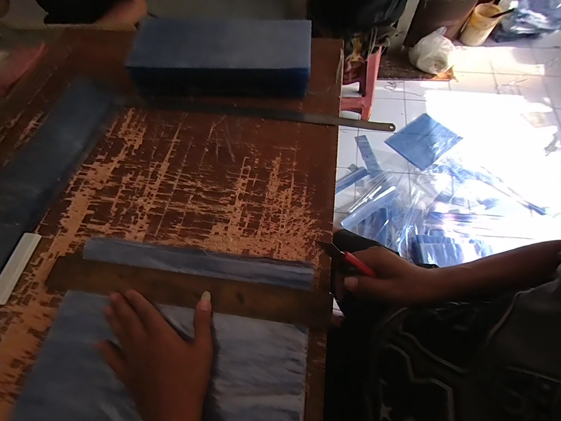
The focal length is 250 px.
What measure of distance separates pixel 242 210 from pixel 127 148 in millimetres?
284

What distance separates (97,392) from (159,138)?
1.421 feet

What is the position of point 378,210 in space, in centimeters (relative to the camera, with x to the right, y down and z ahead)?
(54.3, -0.1, 135.5)

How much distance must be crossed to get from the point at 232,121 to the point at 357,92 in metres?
1.59

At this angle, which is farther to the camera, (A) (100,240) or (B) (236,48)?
(B) (236,48)

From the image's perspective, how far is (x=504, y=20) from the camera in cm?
184.7

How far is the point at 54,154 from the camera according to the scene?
491mm

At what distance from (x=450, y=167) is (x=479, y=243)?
49.6 centimetres

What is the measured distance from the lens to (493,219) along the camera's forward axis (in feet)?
4.39

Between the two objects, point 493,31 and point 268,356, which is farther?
point 493,31

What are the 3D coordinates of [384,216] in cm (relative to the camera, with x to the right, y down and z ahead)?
(57.2, 3.2, 134.7)

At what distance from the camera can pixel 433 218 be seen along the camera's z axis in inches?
52.74

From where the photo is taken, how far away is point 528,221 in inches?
52.77

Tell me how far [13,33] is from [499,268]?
50.61 inches

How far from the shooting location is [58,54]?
641 mm

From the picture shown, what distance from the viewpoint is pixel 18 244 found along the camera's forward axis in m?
0.41

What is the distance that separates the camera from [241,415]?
31.0cm

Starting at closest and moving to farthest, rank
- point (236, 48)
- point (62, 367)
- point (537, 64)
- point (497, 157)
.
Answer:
point (62, 367), point (236, 48), point (497, 157), point (537, 64)

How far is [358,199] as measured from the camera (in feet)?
4.70

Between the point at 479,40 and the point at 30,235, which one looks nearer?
the point at 30,235

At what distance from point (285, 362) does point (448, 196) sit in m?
1.45

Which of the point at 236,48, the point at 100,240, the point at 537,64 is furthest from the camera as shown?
the point at 537,64

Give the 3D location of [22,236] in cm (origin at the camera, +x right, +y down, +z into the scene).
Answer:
(-43.9, 4.4, 41.8)
